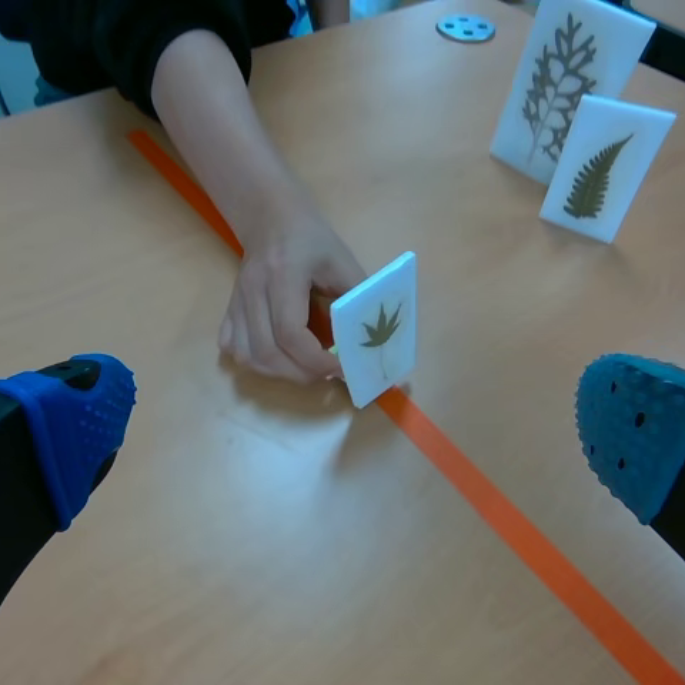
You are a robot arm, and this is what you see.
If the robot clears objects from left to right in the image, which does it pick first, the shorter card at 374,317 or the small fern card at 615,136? the shorter card
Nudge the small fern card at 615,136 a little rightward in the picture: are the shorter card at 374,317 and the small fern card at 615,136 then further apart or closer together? further apart
